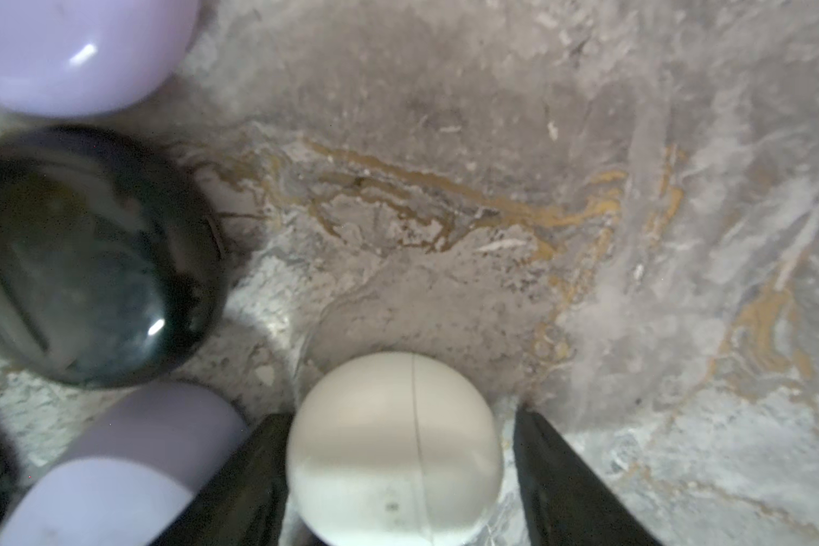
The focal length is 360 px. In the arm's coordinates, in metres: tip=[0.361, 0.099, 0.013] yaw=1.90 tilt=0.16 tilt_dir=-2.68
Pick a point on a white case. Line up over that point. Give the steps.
White case: pixel (395, 461)
Going straight down, the gripper lands at: (409, 432)
Gap right in the image ≈ -0.003 m
Gap up in the image ≈ 0.014 m (as if seen from straight overhead; perspective puts the point's pixel below the landing spot)
Image right, in the arm's axes = (cos(yaw), sin(yaw)) = (cos(1.90), sin(1.90)) = (-0.323, 0.946)
Image up, in the arm's axes = (-sin(yaw), cos(yaw)) = (-0.946, -0.323)
Move = gap right × image right + gap up × image up = -0.003 × (-0.323, 0.946) + 0.014 × (-0.946, -0.323) = (-0.012, -0.007) m
Target = tip + move = (0.361, 0.099) + (-0.012, -0.007) = (0.349, 0.092) m
Length of the move = √((-0.012)² + (-0.007)²) = 0.014 m
Lined up to begin with (within 0.02 m)? 0.014 < 0.02, so yes
